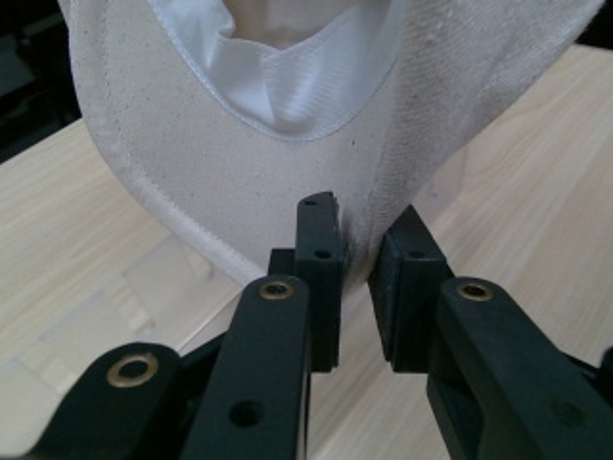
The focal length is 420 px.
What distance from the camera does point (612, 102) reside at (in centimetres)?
31.3

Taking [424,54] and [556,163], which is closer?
[424,54]

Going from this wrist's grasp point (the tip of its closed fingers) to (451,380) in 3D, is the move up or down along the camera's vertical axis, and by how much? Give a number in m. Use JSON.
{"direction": "down", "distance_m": 0.025}

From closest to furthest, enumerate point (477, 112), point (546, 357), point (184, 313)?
point (546, 357), point (477, 112), point (184, 313)

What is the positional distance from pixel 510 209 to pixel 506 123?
3.68 inches

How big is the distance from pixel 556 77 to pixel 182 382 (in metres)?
0.40

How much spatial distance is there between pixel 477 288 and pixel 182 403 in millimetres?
54

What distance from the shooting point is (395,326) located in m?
0.08

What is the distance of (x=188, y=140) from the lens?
16.8 centimetres

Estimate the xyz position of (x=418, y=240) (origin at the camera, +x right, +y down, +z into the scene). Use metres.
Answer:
(0.024, 0.002, 0.089)

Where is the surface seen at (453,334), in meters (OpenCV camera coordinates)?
(0.025, 0.017, 0.069)

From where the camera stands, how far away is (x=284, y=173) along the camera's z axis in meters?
0.17

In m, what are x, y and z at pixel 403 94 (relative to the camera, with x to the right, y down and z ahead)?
(0.018, -0.025, 0.076)

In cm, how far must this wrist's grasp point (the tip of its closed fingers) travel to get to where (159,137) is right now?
9.7

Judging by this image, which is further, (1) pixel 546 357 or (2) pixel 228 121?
(2) pixel 228 121

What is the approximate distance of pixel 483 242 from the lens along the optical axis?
24.5 centimetres

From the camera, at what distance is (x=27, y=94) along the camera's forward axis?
149.4 cm

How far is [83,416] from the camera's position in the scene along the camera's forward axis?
0.170 ft

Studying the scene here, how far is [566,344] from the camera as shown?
0.649 ft

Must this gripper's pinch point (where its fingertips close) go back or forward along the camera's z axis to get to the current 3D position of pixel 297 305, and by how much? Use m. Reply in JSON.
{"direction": "back", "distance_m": 0.040}

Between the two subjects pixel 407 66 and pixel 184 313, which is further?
pixel 184 313

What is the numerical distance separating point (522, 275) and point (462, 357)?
0.19 meters

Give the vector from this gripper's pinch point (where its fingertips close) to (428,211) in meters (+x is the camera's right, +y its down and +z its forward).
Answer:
(0.061, -0.013, 0.143)

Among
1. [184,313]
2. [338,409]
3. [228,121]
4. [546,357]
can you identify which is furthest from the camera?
[184,313]

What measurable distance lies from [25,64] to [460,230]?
1143 mm

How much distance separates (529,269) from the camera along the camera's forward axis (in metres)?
0.23

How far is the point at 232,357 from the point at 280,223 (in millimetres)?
106
